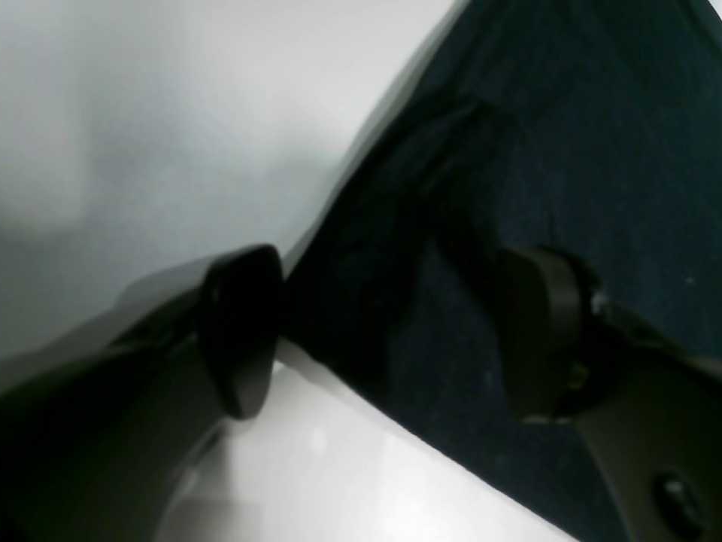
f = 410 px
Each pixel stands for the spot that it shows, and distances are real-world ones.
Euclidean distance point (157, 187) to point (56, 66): 3.9 cm.
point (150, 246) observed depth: 12.3 cm.
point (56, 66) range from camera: 11.6 cm.
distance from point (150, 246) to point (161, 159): 2.6 cm.
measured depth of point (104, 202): 12.0 cm.
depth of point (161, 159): 12.5 cm.
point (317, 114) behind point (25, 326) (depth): 2.8 cm.
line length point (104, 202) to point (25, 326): 3.8 cm.
